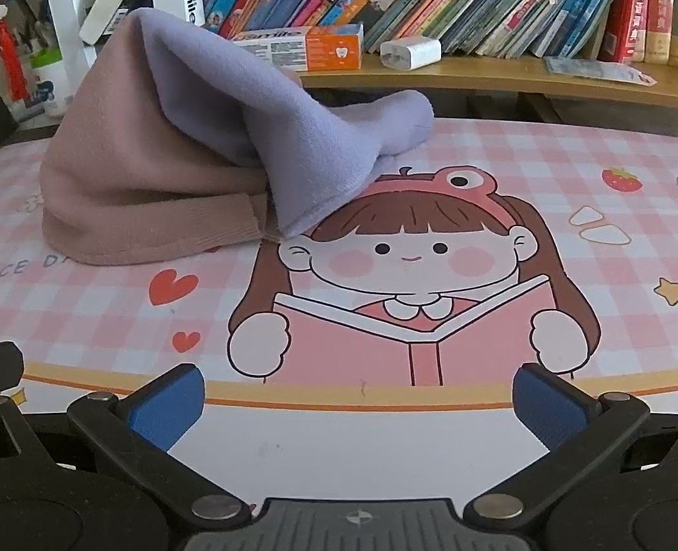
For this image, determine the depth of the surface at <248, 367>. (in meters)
Roughly 0.239 m

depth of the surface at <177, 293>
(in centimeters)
Roughly 28.5 cm

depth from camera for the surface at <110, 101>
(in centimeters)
Roughly 27.6 cm

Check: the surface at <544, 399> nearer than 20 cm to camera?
Yes

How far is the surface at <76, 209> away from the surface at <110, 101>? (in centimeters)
Roughly 8.0 cm

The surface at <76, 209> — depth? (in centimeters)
Roughly 30.0 cm

